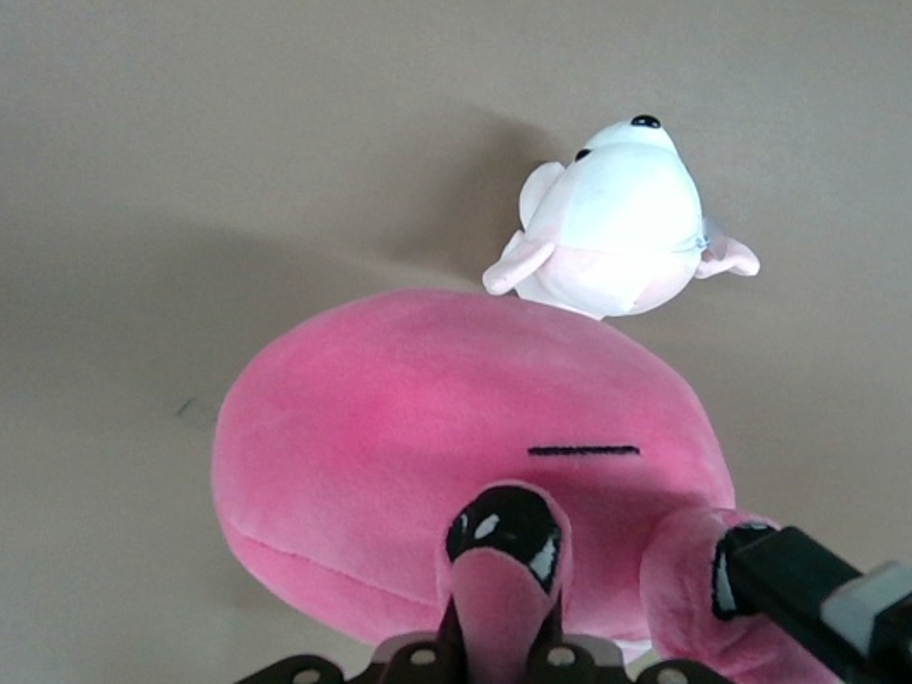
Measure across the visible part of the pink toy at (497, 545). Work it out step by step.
Real size: about 12.1 cm
Edges: (333, 625), (715, 440)
Size in the image = sqrt((715 - 333)^2 + (625 - 440)^2) = 424 px
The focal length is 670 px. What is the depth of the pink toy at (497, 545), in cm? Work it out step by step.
Distance from the camera = focal length * real size / size in the image = 670 * 12.1 / 424 = 19.1 cm
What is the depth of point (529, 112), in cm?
47.1
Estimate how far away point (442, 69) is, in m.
0.447
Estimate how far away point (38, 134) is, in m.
0.404
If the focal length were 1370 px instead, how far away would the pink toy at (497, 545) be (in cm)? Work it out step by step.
Distance from the camera = focal length * real size / size in the image = 1370 * 12.1 / 424 = 39.1 cm
